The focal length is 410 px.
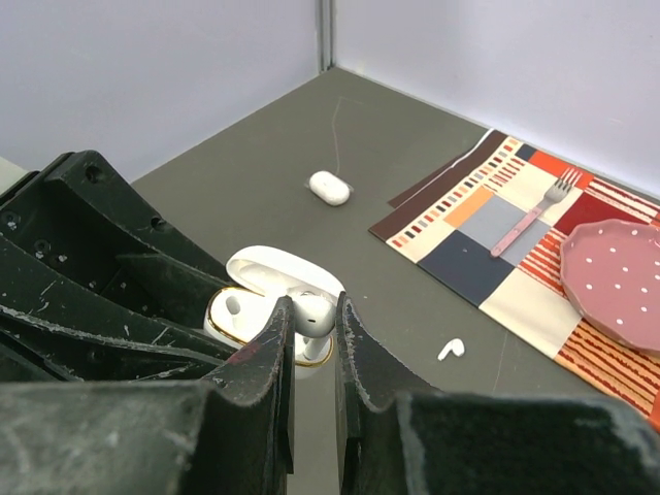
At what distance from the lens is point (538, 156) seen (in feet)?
2.095

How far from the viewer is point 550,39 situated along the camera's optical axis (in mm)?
590

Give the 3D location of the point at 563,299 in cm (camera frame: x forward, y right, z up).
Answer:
(47.8, 27.9, -5.8)

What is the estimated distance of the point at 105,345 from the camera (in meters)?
0.155

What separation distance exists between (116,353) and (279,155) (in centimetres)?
54.2

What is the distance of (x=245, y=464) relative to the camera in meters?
0.034

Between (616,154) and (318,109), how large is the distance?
498 millimetres

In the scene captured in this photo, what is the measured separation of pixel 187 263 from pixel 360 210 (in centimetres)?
42.4

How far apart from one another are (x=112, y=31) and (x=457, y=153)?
53.9cm

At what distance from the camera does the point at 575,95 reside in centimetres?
61.2

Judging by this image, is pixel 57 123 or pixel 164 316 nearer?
pixel 164 316

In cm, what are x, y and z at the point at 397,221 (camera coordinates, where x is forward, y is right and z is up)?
(56.5, 9.4, 4.1)

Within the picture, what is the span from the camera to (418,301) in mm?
482

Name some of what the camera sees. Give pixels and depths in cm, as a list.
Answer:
- seated bud (312, 314): 12.4 cm
- placemat (486, 237): 54.4 cm
- loose bud (455, 348): 43.9 cm

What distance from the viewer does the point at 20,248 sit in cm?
14.8

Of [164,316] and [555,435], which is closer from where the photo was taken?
[555,435]

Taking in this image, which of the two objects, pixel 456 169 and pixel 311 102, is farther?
pixel 311 102

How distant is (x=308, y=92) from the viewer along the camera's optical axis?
0.794m
